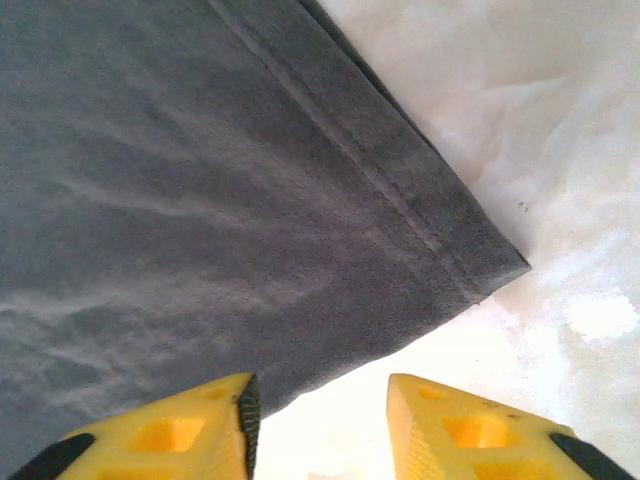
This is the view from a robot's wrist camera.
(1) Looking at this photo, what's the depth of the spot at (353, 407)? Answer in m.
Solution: About 0.169 m.
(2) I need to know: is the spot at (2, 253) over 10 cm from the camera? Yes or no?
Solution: Yes.
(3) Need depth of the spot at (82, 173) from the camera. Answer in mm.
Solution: About 174 mm.
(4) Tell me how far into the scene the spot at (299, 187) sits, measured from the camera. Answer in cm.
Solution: About 14.7 cm.
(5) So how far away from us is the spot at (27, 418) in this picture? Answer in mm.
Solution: About 239 mm.
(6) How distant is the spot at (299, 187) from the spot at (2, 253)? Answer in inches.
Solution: About 6.7 in.
